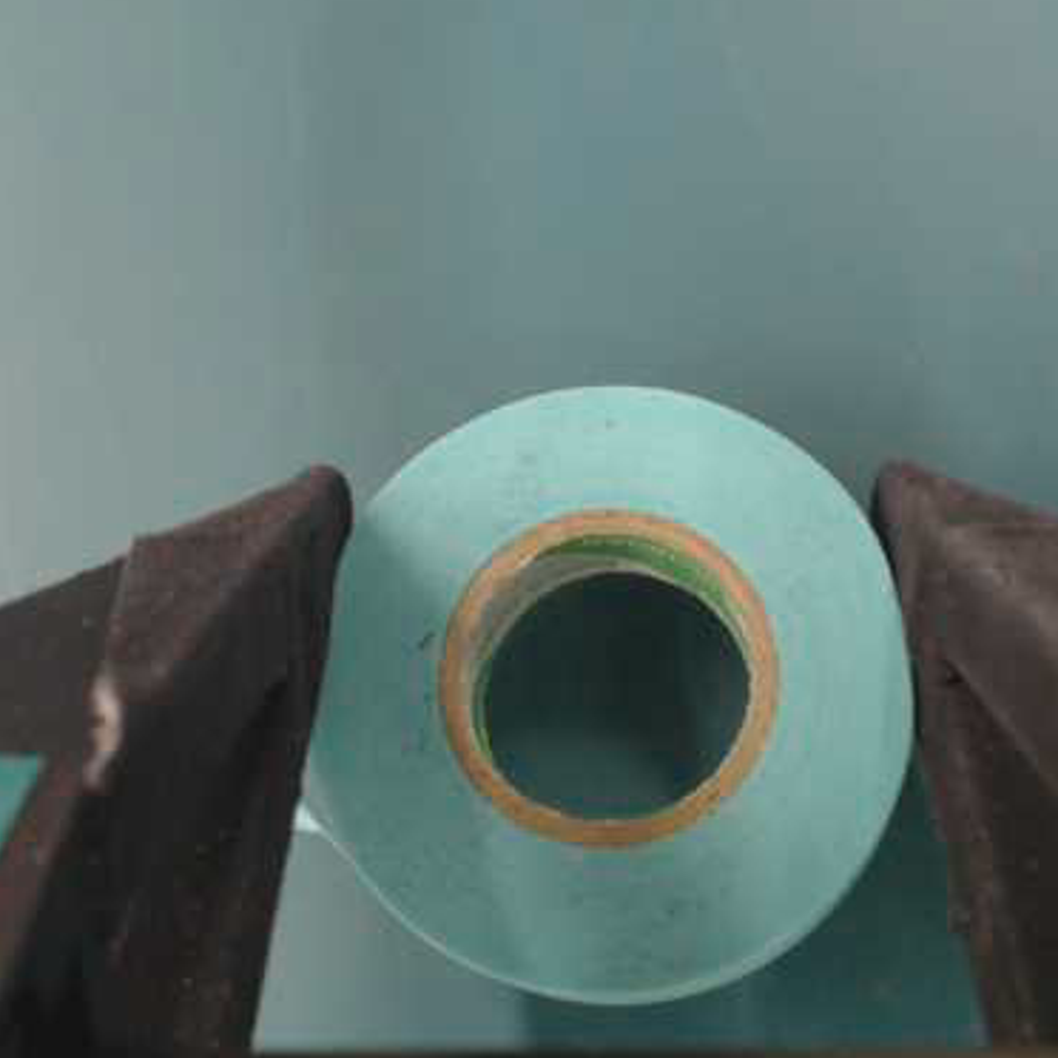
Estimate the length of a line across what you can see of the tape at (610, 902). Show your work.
Real size ≈ 5.3 cm
Edge pixels: (566, 1001), (673, 393)
Size in the image = √((673 − 566)² + (1001 − 393)²) = 617 px
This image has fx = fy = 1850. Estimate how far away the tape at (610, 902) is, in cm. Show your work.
Distance from the camera = focal length × real size ÷ size in the image = 1850 × 5.3 ÷ 617 = 15.9 cm
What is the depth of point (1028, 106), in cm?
19.4
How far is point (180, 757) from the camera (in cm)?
10.7
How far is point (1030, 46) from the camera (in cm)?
19.6
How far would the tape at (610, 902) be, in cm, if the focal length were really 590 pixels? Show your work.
Distance from the camera = focal length × real size ÷ size in the image = 590 × 5.3 ÷ 617 = 5.1 cm
